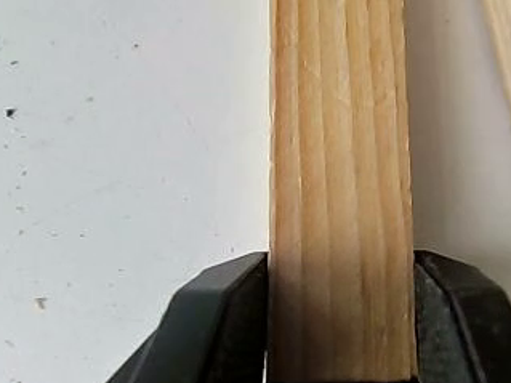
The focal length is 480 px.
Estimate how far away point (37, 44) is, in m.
0.122
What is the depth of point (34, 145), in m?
0.117
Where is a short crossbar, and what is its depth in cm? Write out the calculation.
Position in the image: (340, 124)
Edge pixels: (271, 153), (407, 153)
Size in pixels = 407 - 271 = 136 px
Physical size ≈ 2.7 cm
Depth = focal length × physical size / size in pixels = 480 × 2.7 / 136 = 9.5 cm
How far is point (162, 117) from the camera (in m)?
0.118
